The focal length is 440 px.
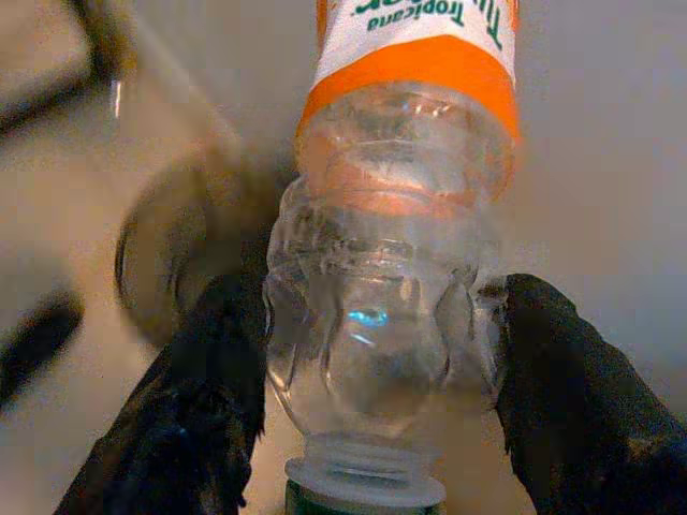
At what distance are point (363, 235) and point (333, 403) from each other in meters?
0.032

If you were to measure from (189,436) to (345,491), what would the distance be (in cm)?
3.6

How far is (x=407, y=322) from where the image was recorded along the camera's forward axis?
8.1 centimetres

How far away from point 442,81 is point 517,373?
58 mm

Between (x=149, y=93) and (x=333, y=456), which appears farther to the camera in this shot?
(x=149, y=93)

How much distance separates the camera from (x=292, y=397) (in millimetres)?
86

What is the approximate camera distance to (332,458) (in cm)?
8.2

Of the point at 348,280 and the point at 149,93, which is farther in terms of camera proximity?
the point at 149,93

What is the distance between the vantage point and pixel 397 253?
0.082 metres

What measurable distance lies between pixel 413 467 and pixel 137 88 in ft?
2.893

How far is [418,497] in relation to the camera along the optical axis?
0.267ft

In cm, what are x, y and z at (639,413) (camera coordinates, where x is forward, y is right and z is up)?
(5.9, 4.0, -2.2)

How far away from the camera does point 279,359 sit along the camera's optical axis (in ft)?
0.289

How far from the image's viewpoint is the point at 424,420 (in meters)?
0.081

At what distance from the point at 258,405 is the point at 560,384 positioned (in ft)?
0.170

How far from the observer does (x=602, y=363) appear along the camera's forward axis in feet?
0.218

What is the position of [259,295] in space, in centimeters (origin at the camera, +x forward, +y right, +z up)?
(9.0, -1.8, -0.9)

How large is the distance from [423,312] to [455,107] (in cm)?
4.0

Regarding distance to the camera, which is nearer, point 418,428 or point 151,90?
point 418,428

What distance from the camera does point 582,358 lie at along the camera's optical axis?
0.068 m

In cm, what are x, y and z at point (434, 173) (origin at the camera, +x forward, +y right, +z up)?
(8.5, 1.8, 1.6)
